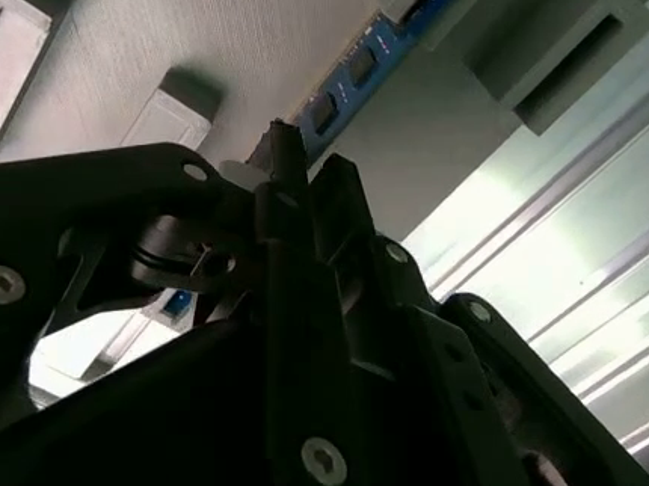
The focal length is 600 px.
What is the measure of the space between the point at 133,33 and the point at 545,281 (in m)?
0.16

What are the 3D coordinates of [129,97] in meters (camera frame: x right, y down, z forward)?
(-0.055, -0.041, 0.162)

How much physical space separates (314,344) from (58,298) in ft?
0.12

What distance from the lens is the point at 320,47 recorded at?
0.16m

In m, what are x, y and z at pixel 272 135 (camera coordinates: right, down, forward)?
(-0.014, -0.028, 0.155)

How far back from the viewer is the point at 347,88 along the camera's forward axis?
14.9 cm

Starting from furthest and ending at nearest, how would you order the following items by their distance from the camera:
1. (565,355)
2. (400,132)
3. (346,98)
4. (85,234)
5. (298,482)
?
(565,355), (400,132), (346,98), (85,234), (298,482)

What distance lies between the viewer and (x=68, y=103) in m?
0.16

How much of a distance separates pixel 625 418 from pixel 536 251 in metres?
0.10

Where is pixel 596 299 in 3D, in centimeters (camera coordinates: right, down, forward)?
(9.5, 2.0, 22.0)

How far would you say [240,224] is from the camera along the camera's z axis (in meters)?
0.12

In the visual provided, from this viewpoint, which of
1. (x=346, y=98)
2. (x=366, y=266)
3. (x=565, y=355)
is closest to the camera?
(x=366, y=266)

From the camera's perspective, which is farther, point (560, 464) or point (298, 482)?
point (560, 464)

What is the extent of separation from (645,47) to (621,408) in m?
0.15

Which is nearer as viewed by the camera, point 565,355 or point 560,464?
point 560,464

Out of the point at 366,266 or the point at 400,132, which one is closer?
the point at 366,266

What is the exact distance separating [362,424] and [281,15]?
11.2cm

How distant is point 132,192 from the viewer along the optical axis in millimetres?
99

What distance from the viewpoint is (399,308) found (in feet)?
0.35

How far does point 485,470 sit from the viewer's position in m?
0.08

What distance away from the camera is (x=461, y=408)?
86 mm

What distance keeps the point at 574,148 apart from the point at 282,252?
0.12m

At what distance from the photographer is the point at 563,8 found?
0.14 metres
